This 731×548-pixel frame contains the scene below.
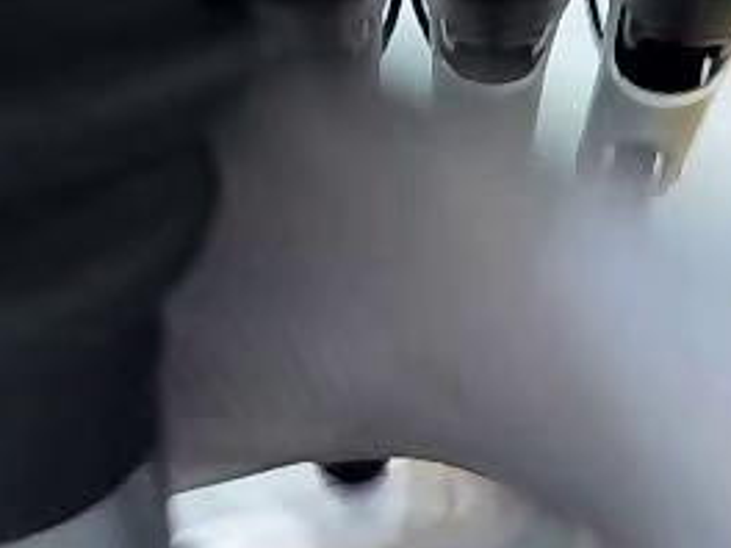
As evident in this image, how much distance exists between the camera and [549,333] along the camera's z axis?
0.305ft

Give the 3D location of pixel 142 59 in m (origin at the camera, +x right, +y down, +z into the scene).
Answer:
(-0.013, -0.013, 0.056)

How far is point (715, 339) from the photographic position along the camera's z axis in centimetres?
9.6

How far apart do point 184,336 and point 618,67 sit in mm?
70

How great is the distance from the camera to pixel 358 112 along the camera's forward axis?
0.283ft

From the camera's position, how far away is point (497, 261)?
0.300ft

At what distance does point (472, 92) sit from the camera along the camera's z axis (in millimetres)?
139

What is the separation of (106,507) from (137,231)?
3.1cm

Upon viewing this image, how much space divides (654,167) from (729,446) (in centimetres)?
5.3

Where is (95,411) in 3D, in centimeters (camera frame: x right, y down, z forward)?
(-2.2, 1.1, 7.2)

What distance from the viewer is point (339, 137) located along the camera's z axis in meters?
0.086

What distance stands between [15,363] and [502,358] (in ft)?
0.163

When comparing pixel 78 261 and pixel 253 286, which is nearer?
pixel 78 261

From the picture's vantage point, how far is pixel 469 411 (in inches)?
3.80

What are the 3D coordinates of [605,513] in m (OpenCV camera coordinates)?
(0.029, 0.029, 0.103)

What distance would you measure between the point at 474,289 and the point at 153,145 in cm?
4.1

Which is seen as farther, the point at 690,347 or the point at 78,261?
the point at 690,347

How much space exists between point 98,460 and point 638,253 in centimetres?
5.9

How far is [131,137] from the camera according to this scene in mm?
59

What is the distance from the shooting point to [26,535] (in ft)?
0.251
